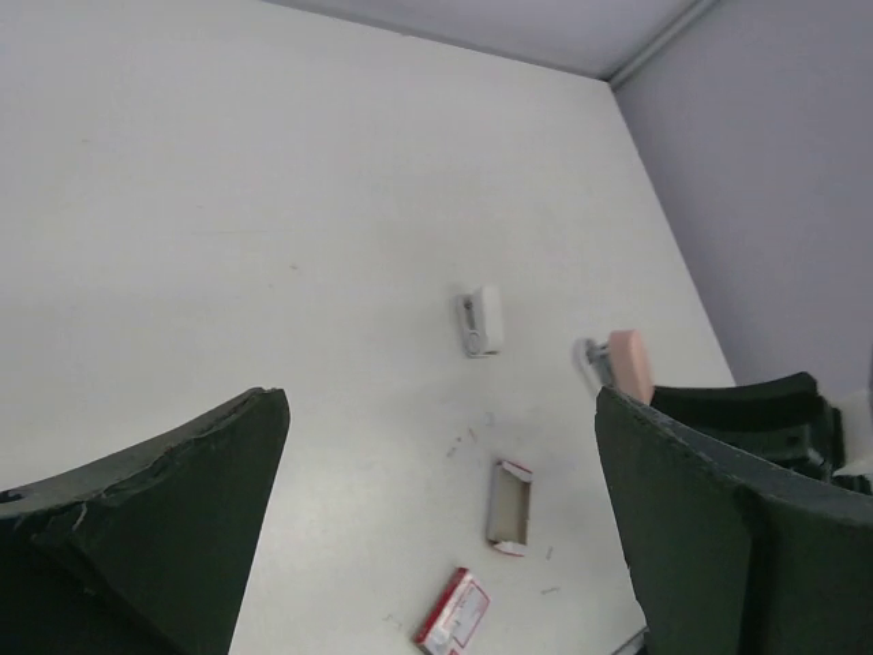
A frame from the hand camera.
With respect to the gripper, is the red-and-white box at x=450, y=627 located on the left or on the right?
Right, as far as I can tell.
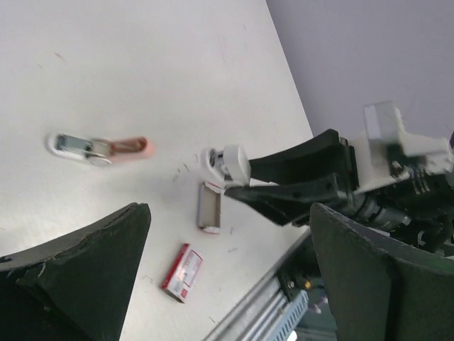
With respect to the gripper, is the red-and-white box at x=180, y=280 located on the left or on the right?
Left, as far as I can tell.
